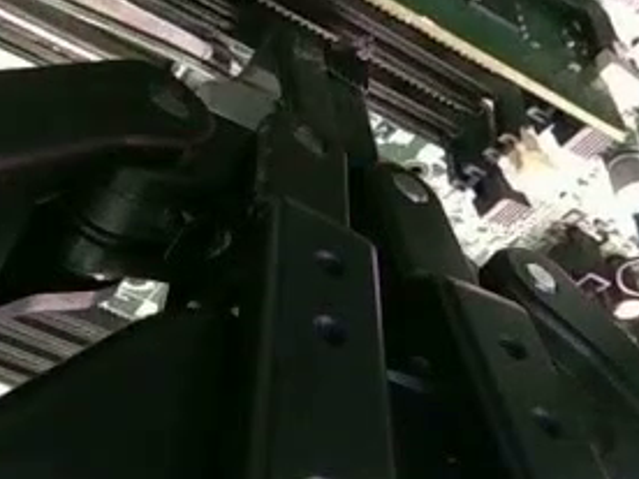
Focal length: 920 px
In this photo, of the surface at (209, 299) and the surface at (487, 207), the more distant one is the surface at (487, 207).
The distance between the lens and the surface at (600, 223) is 8 inches.
Seen from the camera, the surface at (79, 299) lies at a depth of 4 inches.
Checking the surface at (505, 56) against the surface at (482, 394), the farther from the camera turns out to be the surface at (505, 56).
The distance from the camera to the surface at (357, 278) is 4 inches.
